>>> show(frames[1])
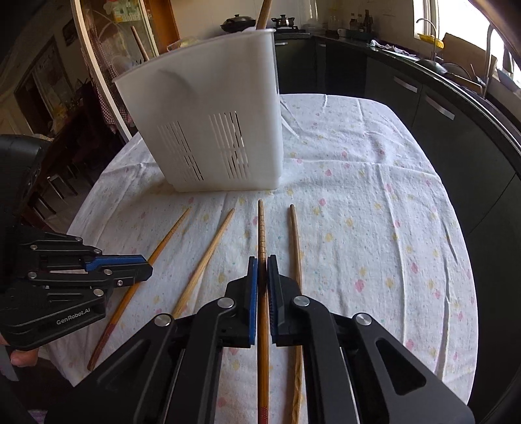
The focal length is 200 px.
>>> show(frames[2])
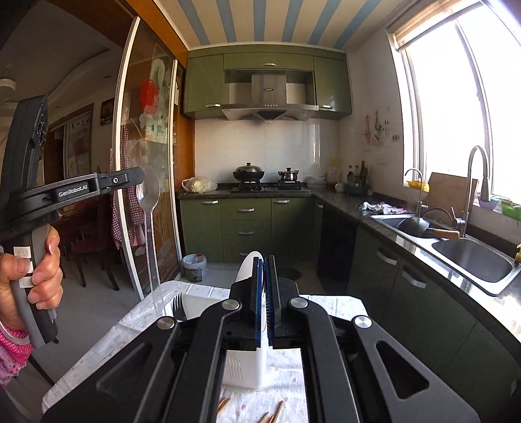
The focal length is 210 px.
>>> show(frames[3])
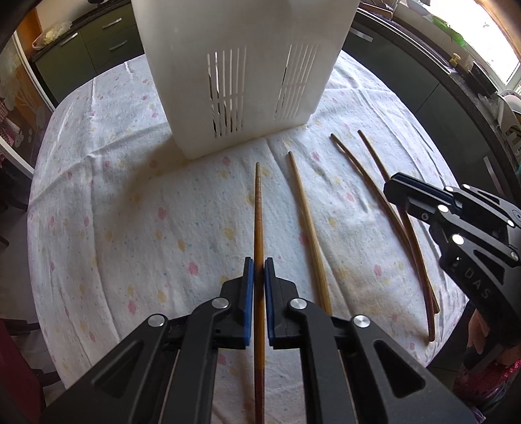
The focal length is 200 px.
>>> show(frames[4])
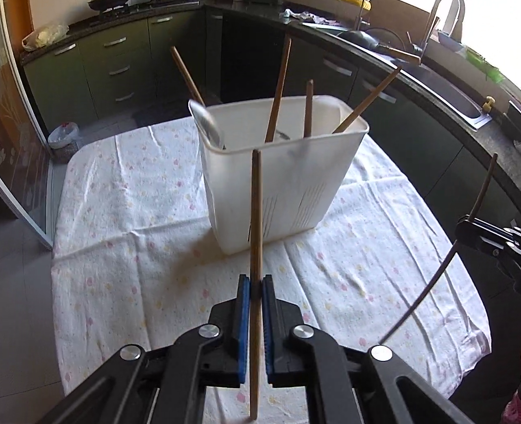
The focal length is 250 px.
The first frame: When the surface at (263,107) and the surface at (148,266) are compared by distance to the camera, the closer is the surface at (263,107).
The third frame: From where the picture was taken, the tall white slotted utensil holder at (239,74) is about 10.5 centimeters away.
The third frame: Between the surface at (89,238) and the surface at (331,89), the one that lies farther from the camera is the surface at (331,89).
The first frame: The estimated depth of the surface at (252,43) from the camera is 9.3 centimeters.
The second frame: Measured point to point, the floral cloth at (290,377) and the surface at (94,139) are 354.0 centimeters apart.
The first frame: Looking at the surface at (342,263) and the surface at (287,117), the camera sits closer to the surface at (342,263).
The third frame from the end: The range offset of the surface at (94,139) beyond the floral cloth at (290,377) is 196.7 centimeters.
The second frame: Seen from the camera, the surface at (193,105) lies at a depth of 182.6 centimeters.
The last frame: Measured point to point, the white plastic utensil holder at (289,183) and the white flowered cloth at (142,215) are 20.5 centimeters apart.
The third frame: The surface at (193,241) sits 14.4 centimeters from the camera.
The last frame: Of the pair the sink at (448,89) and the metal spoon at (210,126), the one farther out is the sink.
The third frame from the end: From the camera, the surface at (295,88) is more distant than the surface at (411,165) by 90.0 centimeters.
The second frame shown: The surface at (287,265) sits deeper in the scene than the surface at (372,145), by 40.2 centimeters.
